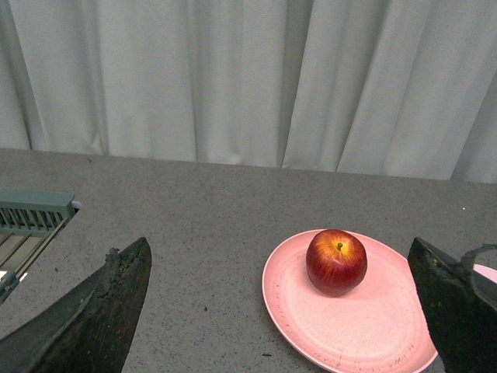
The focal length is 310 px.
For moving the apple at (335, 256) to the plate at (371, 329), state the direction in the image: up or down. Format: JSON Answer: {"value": "down"}
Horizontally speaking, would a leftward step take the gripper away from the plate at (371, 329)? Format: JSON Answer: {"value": true}
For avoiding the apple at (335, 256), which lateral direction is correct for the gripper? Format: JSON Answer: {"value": "left"}
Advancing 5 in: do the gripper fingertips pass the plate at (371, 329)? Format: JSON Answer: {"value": false}
